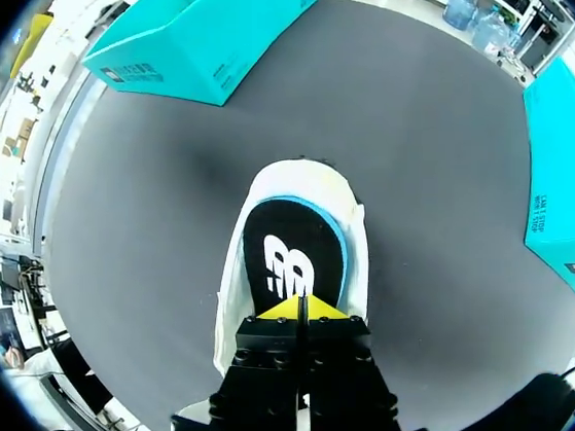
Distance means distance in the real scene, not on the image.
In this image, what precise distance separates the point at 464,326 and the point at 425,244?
0.12 meters

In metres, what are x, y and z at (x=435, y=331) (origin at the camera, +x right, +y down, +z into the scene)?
(0.154, 0.124, 0.164)

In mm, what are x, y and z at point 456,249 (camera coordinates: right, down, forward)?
(173, 35, 171)

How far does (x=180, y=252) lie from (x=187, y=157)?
0.11 meters

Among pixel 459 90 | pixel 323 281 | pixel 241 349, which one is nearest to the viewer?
pixel 241 349

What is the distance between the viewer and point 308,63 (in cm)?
22.8

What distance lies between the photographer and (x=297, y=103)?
0.22 metres

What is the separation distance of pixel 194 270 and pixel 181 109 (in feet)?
0.72

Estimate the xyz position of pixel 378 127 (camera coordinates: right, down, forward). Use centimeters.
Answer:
(9.5, -9.5, 20.2)

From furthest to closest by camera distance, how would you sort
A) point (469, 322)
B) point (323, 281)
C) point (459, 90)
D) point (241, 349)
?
point (459, 90)
point (469, 322)
point (323, 281)
point (241, 349)

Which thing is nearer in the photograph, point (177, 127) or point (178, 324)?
point (178, 324)

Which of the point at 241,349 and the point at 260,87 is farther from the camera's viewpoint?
the point at 260,87

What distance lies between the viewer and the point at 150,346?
0.22 meters

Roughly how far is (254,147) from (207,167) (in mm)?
60

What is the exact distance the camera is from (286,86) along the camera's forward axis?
0.749 ft

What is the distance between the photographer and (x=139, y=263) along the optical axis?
239mm

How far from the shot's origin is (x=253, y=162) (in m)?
0.22

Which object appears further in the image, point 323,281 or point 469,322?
point 469,322

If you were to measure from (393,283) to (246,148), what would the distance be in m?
0.21

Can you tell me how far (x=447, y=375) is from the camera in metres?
0.15

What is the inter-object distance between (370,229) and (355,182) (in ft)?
0.16

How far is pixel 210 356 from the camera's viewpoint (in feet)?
0.67

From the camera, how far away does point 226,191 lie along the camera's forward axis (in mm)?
224
